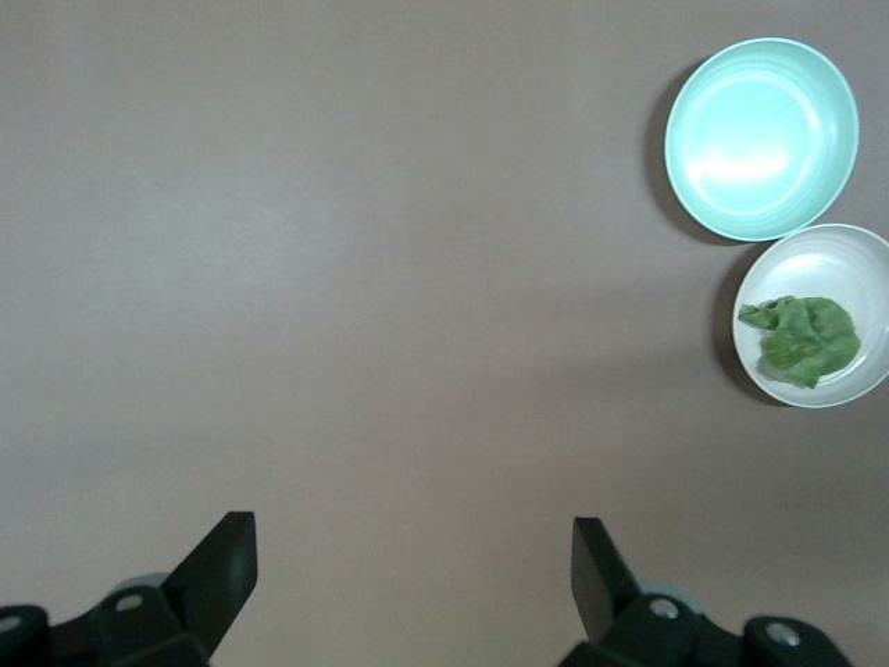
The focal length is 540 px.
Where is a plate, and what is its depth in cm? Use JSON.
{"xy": [760, 142], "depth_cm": 56.2}
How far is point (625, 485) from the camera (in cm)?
61.8
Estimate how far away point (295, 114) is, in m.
0.552
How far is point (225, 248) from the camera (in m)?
0.570
